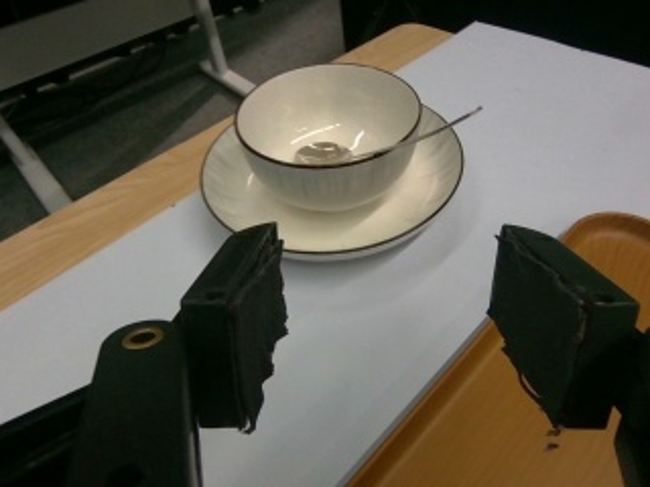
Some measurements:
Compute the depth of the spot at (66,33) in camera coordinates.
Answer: 54 in
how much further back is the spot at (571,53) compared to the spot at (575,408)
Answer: 14 in
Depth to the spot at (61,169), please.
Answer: 56 in
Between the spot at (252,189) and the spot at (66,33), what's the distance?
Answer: 56 in
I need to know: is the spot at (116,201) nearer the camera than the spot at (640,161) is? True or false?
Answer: False
